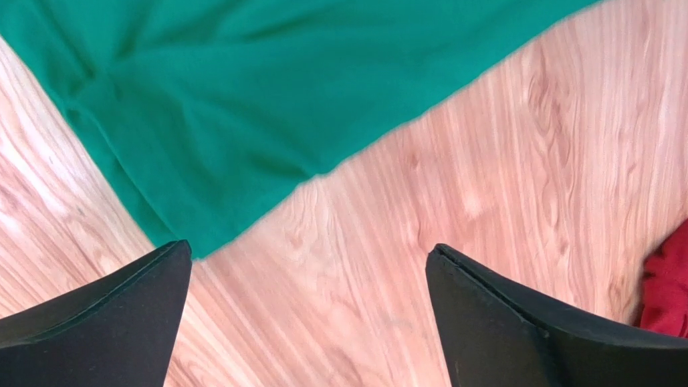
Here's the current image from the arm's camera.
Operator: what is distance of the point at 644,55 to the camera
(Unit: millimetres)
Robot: 326 mm.
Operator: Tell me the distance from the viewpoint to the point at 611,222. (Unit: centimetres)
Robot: 38.9 cm.
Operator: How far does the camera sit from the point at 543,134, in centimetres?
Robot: 31.6 cm.
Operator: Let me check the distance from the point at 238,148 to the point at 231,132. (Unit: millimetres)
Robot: 10 mm.
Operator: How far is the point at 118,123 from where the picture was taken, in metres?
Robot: 0.194 m.
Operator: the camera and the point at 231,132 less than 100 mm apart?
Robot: No.
